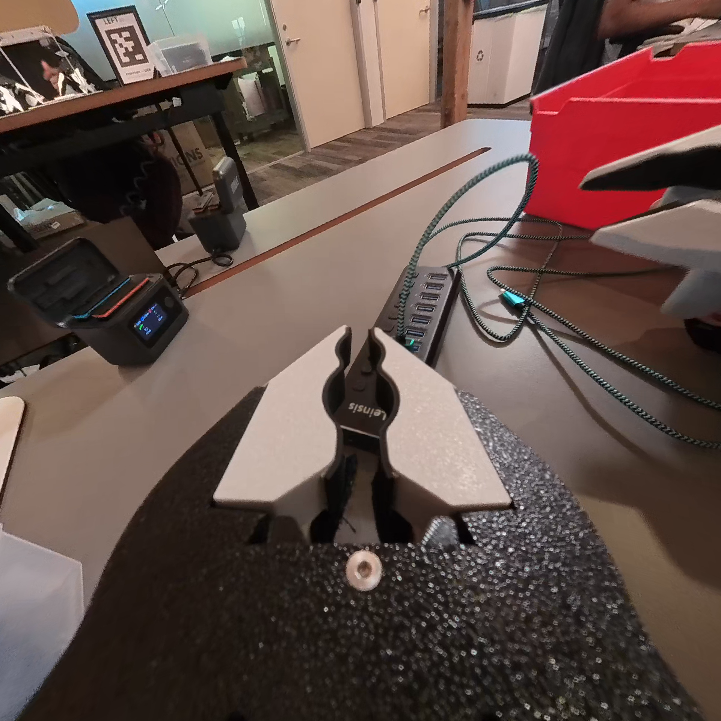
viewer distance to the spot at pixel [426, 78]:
4.08 meters.
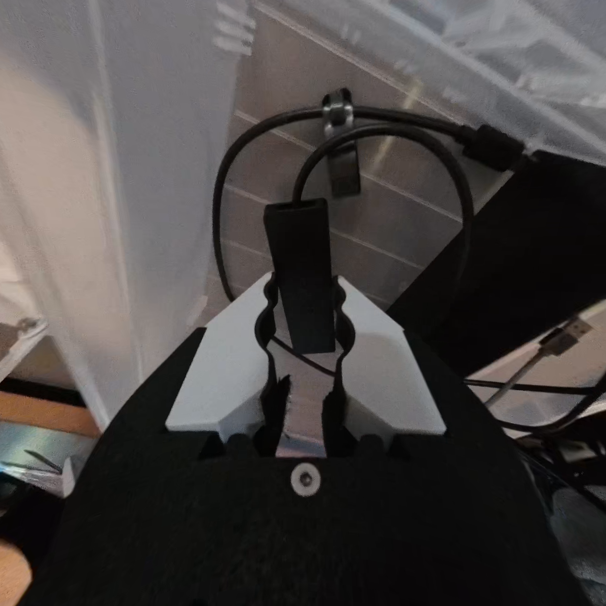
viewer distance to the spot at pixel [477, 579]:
0.04 meters.
